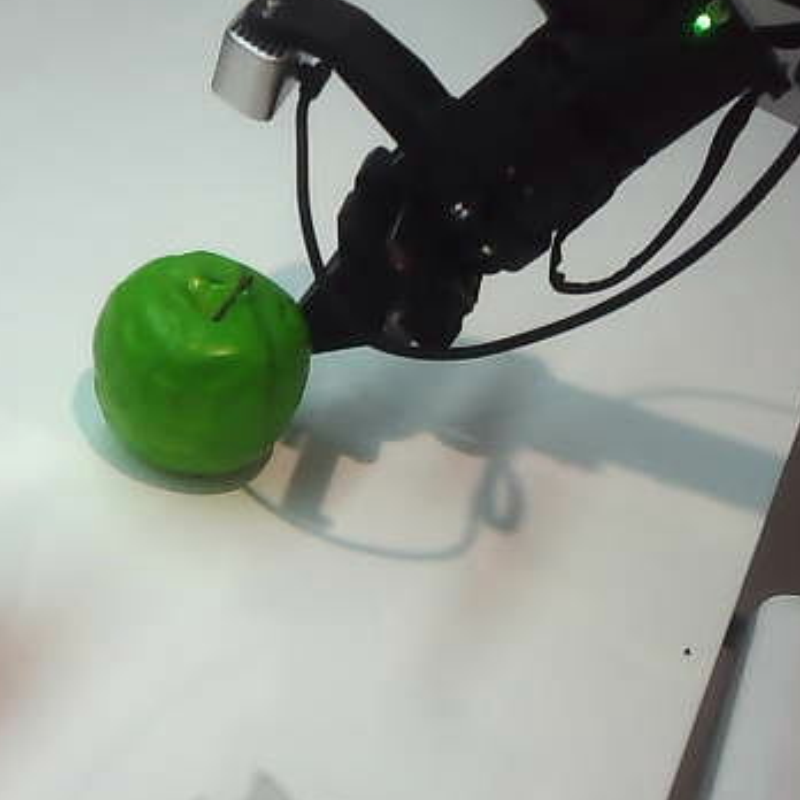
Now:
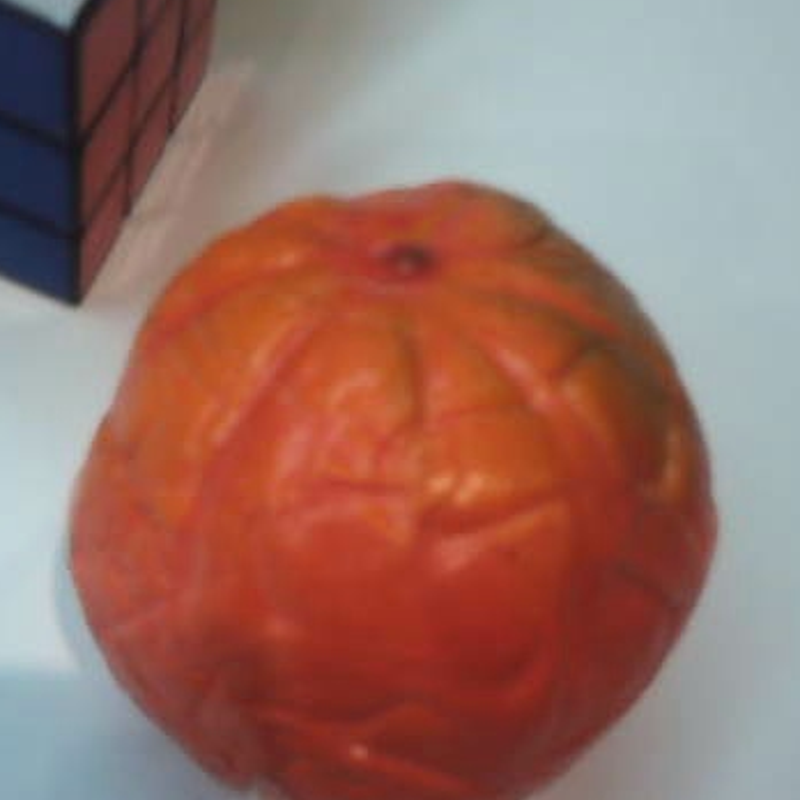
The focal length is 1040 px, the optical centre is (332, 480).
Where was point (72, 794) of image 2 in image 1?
out of view
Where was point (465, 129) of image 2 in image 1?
[135, 601]
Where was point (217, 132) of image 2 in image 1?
out of view
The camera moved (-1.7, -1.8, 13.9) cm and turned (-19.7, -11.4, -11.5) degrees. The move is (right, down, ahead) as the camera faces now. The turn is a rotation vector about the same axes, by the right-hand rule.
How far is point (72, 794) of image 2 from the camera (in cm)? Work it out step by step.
Same point in image 1: out of view, so can't triangulate
Depth ≈ 14.0 cm
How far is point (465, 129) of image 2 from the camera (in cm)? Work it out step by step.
Same point in image 1: (135, 601)
Lens distortion: small
Without the rotation = (135, 601) rotated by (19.7, 11.4, 11.5) degrees = (359, 220)
Parallax in x = 359 - 465 = -106 px
Pixels from centre = 359 - 332 = 27 px
Depth = (focal length × move right - pixels from centre × move ahead) / parallax = (1040 × (-1.7) - 27 × 13.9) / (-106) = (-1768 - 375.3) / (-106) = -2143.3 / (-106) = 20.2 cm
